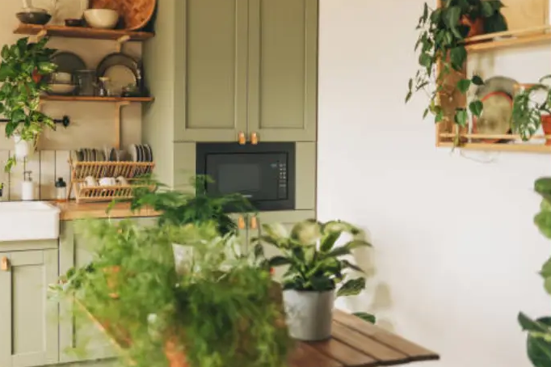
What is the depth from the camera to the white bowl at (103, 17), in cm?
403.1
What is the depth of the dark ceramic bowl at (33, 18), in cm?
389.0
